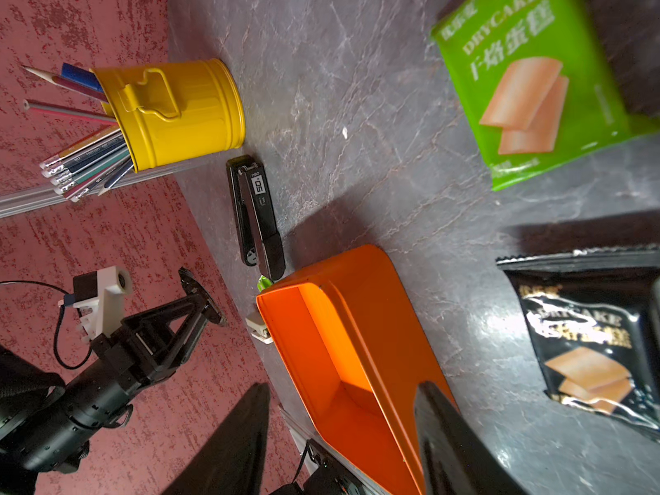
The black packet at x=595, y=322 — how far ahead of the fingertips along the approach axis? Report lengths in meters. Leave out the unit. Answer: 0.025
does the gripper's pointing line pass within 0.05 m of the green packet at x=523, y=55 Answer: nope
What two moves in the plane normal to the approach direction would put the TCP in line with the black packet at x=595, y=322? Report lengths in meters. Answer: right: 0.103 / up: 0.011
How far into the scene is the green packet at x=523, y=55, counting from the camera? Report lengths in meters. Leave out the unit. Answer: 0.099
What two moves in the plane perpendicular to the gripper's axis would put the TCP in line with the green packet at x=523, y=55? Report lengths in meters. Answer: right: 0.065 / up: 0.099
